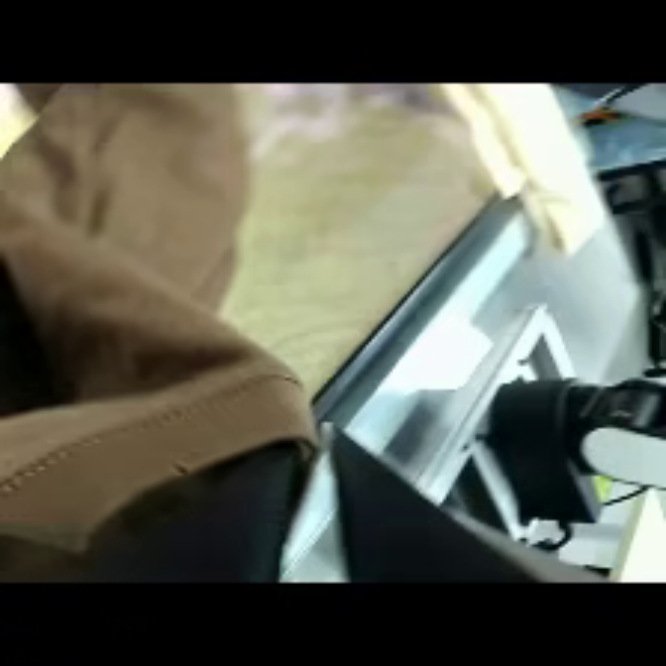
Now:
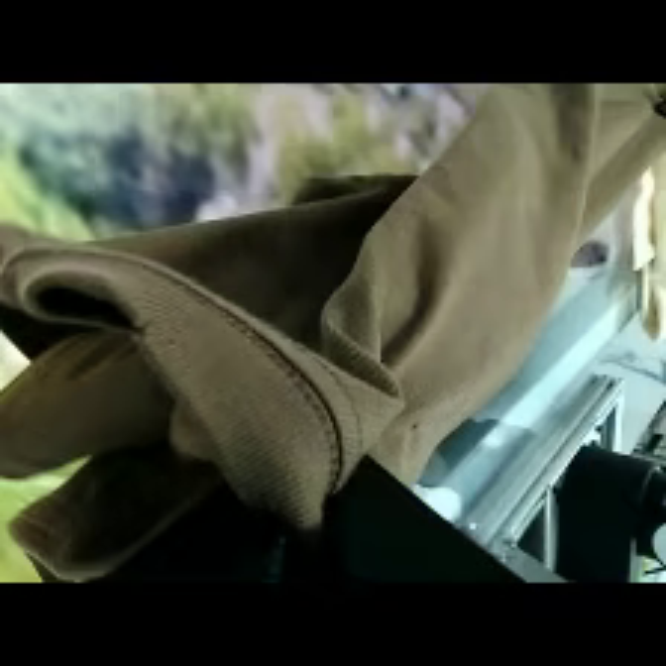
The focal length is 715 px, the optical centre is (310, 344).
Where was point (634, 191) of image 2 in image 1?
[472, 125]
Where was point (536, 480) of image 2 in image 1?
[456, 434]
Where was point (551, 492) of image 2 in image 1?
[476, 440]
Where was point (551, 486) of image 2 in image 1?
[473, 435]
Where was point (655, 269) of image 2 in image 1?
[535, 188]
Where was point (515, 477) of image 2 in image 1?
[430, 440]
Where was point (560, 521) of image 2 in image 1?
[502, 466]
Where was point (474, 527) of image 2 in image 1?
hidden
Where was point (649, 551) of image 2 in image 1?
[590, 465]
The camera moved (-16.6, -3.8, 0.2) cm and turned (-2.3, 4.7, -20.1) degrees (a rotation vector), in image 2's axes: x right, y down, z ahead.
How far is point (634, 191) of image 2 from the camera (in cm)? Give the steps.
Same point in image 1: (472, 125)
Lens distortion: small
With the camera's turn undone = (472, 125) rotated by (2.3, -4.7, 20.1) degrees = (483, 157)
Shift in x = 483 − 634 = -151 px
Pixels from centre = 483 − 310 = 173 px
Depth = (focal length × move right − pixels from centre × move ahead) / shift = (715 × (-16.6) − 173 × 0.2) / (-151) = (-11869 − 34.6) / (-151) = -11903.6 / (-151) = 78.8 cm
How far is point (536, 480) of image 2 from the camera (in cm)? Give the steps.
Same point in image 1: (456, 434)
Lens distortion: small
With the camera's turn undone = (456, 434) rotated by (2.3, -4.7, 20.1) degrees = (362, 438)
Shift in x = 362 − 536 = -174 px
Pixels from centre = 362 − 310 = 52 px
Depth = (focal length × move right − pixels from centre × move ahead) / shift = (715 × (-16.6) − 52 × 0.2) / (-174) = (-11869 − 10.4) / (-174) = -11879.4 / (-174) = 68.3 cm
